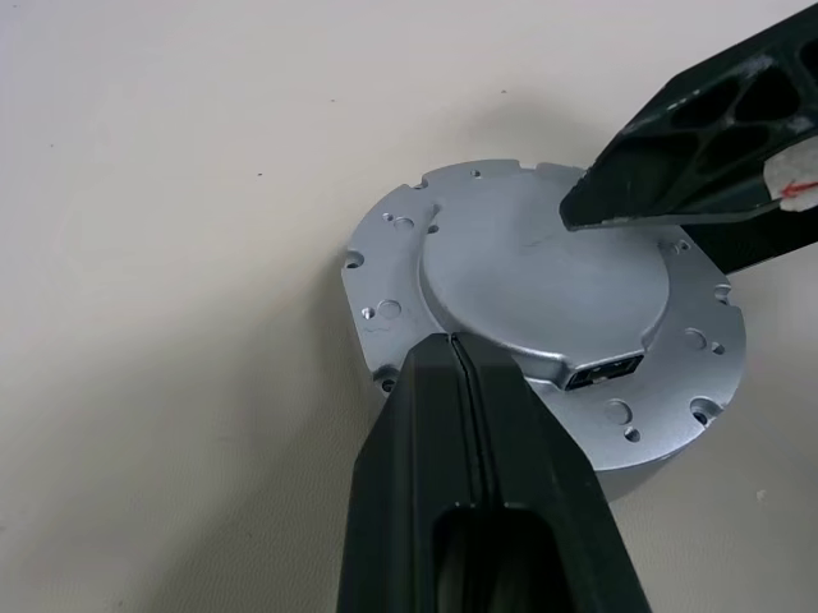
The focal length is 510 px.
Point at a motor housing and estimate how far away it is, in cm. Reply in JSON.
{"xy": [548, 319], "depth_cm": 10.4}
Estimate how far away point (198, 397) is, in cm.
12.6
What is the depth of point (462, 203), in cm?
12.6
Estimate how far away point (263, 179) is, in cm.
17.5
